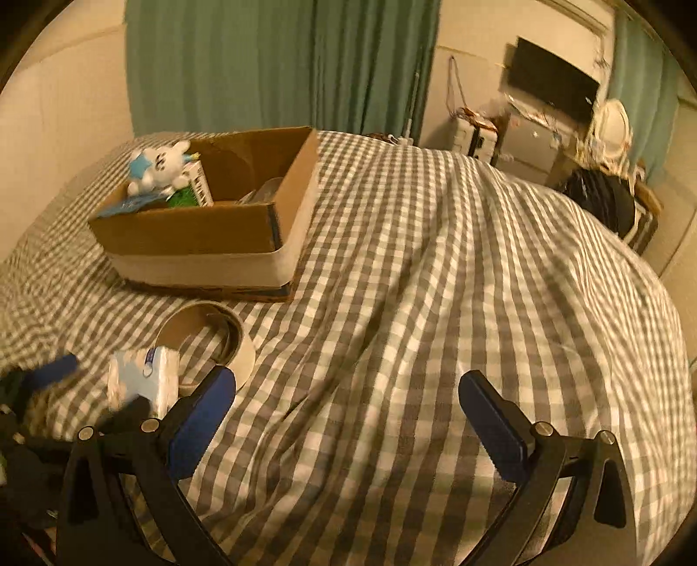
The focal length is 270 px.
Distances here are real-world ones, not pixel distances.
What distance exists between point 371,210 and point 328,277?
11.5 cm

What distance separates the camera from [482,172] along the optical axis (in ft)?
1.240

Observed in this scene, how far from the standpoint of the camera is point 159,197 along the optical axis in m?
0.191

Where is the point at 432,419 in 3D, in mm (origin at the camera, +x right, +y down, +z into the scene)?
(46, 69, 129)

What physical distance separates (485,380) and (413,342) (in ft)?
0.247

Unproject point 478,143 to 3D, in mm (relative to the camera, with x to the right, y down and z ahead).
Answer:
(762, -869, 1246)

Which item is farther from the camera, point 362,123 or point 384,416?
point 362,123

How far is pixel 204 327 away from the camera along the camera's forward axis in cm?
20.0

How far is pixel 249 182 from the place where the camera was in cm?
31.1

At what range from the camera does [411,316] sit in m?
0.175

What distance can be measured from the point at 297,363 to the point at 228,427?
0.070m

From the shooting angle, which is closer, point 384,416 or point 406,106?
point 384,416

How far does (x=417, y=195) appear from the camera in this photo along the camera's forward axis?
0.324 m

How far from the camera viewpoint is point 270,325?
21.4 cm

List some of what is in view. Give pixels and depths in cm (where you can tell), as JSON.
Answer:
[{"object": "checked bedspread", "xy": [457, 282], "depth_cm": 20.8}, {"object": "box", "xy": [209, 226], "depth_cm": 15.5}, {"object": "TV", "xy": [553, 86]}, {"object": "black bag", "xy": [601, 205]}]

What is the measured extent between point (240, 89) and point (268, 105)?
12.11 inches

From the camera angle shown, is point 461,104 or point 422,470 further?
point 461,104

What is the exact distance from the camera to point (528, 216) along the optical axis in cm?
28.1
